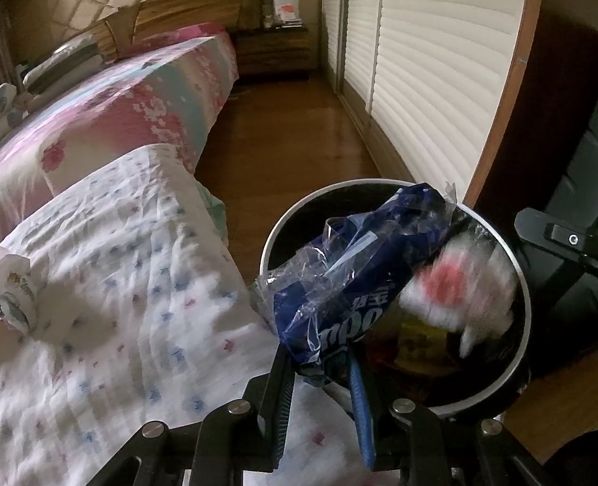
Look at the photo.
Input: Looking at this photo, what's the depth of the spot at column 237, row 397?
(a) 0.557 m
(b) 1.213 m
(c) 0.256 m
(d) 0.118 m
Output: d
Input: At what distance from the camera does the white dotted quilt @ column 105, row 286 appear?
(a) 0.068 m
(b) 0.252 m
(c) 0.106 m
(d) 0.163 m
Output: d
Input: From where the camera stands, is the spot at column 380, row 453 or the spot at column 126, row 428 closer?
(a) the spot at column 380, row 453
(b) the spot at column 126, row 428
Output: a
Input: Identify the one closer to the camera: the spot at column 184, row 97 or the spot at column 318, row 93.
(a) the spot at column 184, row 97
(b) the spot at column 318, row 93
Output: a
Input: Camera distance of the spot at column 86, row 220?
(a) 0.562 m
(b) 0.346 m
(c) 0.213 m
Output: c
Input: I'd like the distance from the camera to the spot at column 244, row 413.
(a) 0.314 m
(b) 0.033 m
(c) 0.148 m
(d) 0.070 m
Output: d
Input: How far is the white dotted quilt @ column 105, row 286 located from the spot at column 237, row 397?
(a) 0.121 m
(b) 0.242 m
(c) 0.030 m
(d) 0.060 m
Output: a
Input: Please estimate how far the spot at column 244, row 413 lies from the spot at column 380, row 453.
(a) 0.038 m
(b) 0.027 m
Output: a
